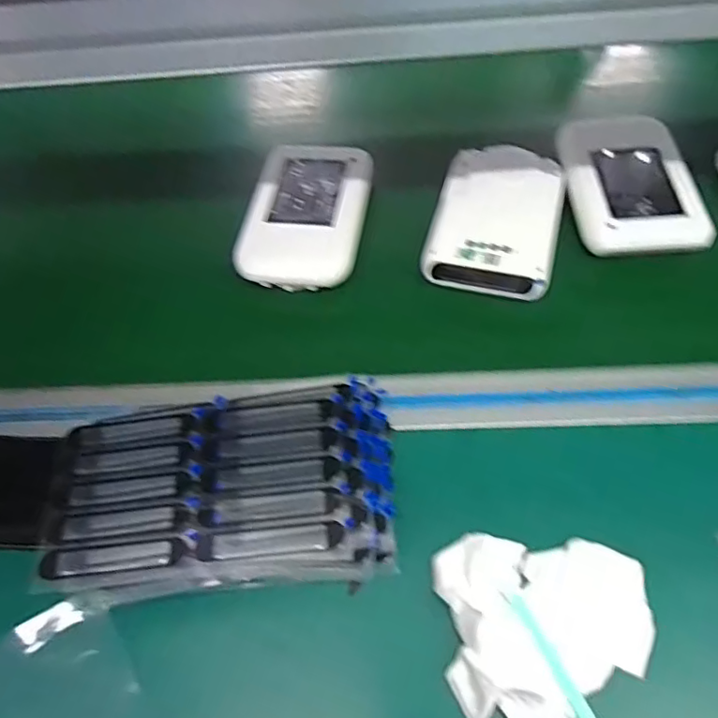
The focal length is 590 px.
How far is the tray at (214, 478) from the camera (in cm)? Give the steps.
Edges: (44, 512), (392, 482)
Real size ~ 21.1 cm
Apparent size = sqrt((392 - 44)**2 + (512 - 482)**2) = 349 px
Depth = focal length * real size / apparent size = 590 * 21.1 / 349 = 35.7 cm
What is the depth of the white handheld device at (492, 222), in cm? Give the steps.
Edges: (511, 145), (483, 294)
Real size ~ 12.6 cm
Apparent size = sqrt((511 - 483)**2 + (294 - 145)**2) = 152 px
Depth = focal length * real size / apparent size = 590 * 12.6 / 152 = 48.9 cm
